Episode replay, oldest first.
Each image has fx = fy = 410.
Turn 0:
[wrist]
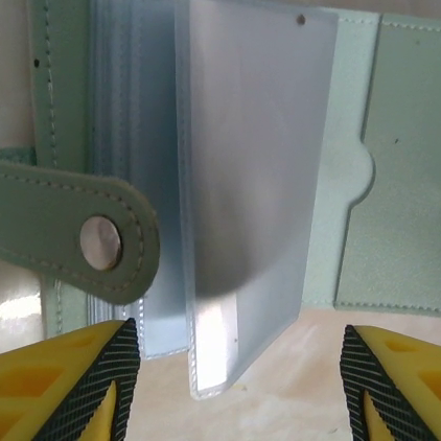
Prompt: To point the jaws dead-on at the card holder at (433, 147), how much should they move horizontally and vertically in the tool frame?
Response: right: 6.6 cm / up: 2.4 cm

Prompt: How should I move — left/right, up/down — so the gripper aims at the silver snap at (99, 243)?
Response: left: 2.7 cm / up: 2.8 cm

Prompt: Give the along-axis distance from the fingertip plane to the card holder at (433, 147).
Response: around 6.4 cm

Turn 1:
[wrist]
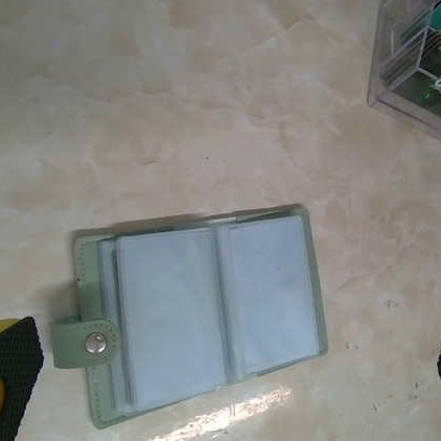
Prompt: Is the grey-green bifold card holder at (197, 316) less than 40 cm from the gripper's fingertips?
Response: yes

